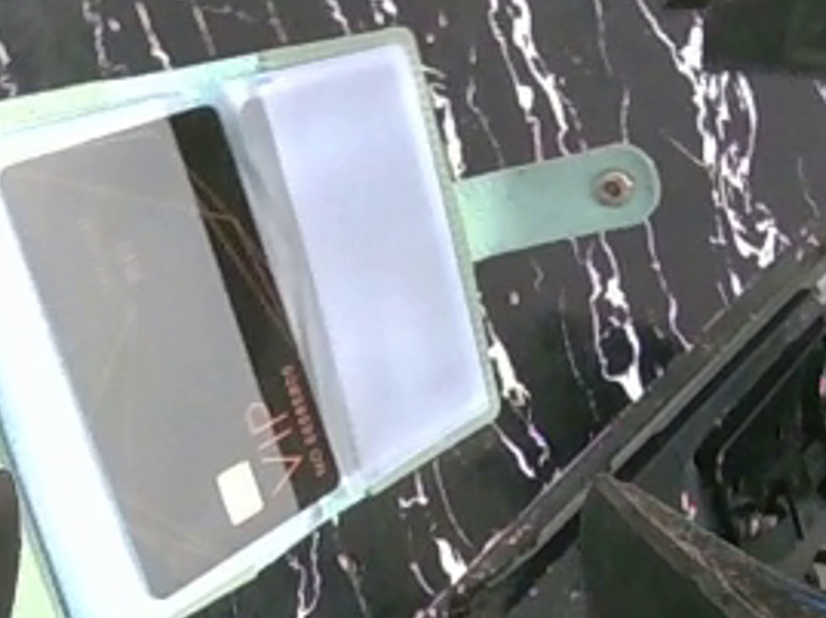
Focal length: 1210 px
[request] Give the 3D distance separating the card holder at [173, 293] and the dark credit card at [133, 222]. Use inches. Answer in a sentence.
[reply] The distance of the card holder at [173, 293] from the dark credit card at [133, 222] is about 0.6 inches.
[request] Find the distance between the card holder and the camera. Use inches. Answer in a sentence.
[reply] From the viewpoint of this photo, the card holder is 9.3 inches away.
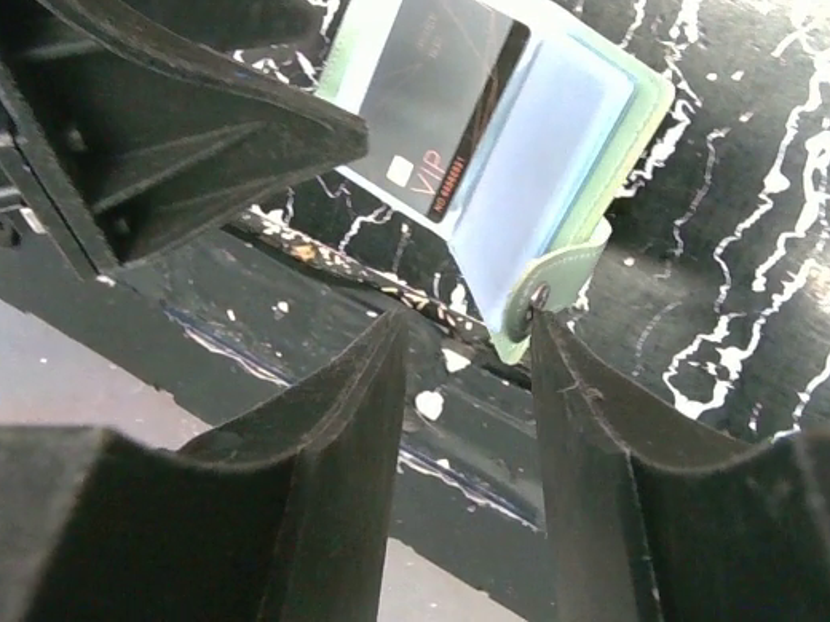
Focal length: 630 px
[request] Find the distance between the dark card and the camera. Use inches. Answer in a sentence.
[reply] From the viewpoint of this photo, the dark card is 9.3 inches away.
